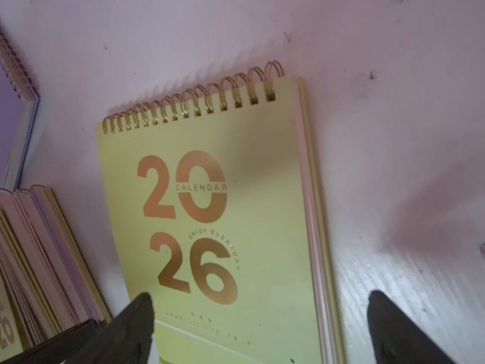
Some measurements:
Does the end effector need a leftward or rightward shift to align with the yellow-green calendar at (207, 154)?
Left
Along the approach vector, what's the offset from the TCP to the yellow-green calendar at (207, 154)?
0.064 meters
